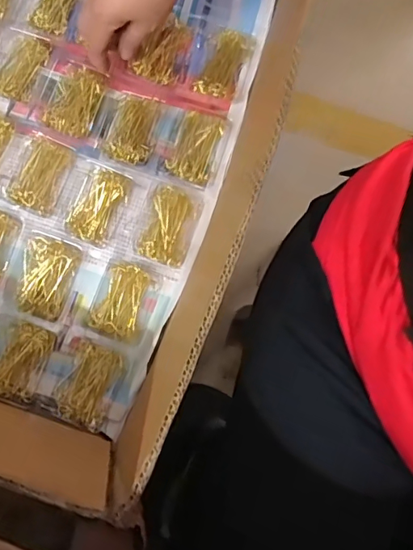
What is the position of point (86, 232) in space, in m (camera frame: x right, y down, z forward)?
(-0.121, -0.043, 0.454)

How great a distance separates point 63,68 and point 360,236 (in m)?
0.33

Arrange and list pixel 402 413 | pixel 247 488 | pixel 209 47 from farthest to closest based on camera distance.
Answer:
pixel 247 488 → pixel 209 47 → pixel 402 413

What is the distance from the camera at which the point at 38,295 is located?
442mm

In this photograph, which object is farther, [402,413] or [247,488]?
[247,488]

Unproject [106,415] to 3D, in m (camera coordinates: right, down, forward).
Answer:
(-0.102, 0.133, 0.468)

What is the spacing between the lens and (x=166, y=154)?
48.8 centimetres

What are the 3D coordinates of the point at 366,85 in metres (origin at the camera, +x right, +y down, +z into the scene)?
(0.381, -0.481, 1.244)

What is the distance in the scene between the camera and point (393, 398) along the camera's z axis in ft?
1.25

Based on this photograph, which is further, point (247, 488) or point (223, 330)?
point (223, 330)

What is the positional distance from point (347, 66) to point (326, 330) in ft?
3.23

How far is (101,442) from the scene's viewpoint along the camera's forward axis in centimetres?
44.1

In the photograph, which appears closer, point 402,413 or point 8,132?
point 402,413

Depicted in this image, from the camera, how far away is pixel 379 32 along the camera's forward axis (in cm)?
115.9

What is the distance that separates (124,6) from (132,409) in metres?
0.36

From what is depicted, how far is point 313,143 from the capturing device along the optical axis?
111.7 cm

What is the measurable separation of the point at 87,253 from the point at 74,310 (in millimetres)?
59

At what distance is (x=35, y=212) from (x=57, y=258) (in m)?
0.05

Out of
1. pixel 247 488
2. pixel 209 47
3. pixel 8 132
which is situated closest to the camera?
pixel 8 132

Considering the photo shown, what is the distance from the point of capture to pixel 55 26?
45.9 cm

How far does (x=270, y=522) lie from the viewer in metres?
0.80

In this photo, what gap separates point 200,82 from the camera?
0.48 m

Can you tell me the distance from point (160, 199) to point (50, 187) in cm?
11.2
